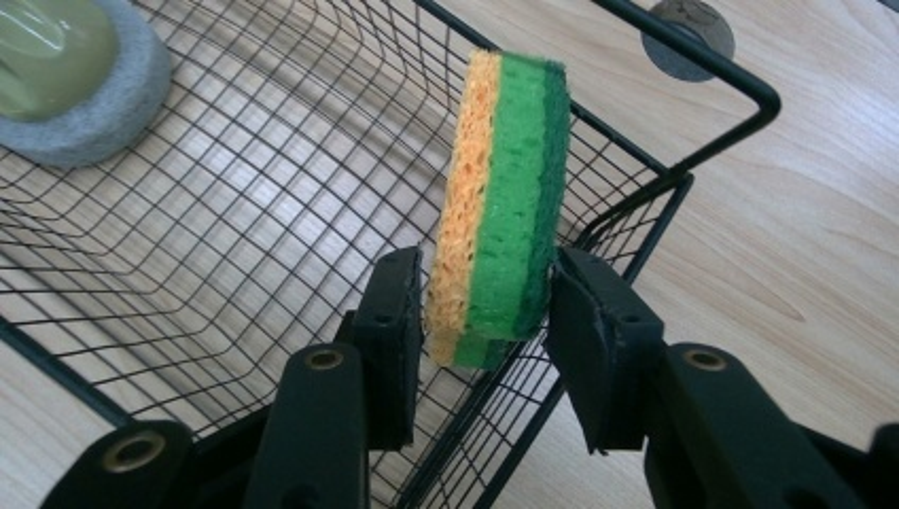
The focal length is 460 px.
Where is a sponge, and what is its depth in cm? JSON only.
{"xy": [488, 289], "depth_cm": 9.0}
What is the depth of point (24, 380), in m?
0.184
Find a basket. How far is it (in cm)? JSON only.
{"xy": [191, 251], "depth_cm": 19.7}
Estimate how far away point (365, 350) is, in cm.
7.2
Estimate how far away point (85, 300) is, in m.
0.191
